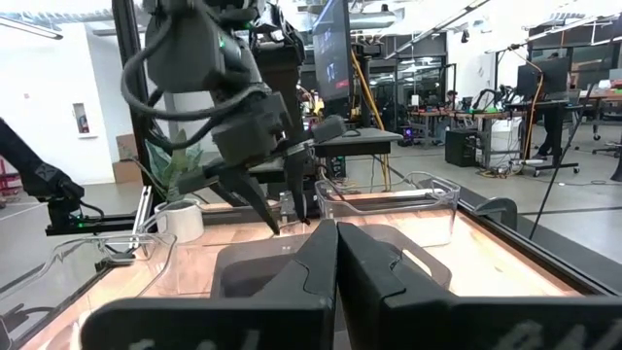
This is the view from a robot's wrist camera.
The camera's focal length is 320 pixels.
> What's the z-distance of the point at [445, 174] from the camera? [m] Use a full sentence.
In camera coordinates, the point at [445, 174] has a depth of 4.182 metres.
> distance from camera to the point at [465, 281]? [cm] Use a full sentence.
The camera is separated from the point at [465, 281] by 46.7 centimetres.
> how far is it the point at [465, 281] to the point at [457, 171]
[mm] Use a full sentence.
The real-world distance between the point at [465, 281] and the point at [457, 171] is approximately 4262 millimetres.
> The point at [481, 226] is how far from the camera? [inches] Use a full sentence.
The point at [481, 226] is at a depth of 25.9 inches.
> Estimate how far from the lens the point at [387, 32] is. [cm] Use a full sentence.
Relative to the camera, the point at [387, 32] sits at a depth of 521.2 centimetres.
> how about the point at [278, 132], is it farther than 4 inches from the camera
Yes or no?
yes
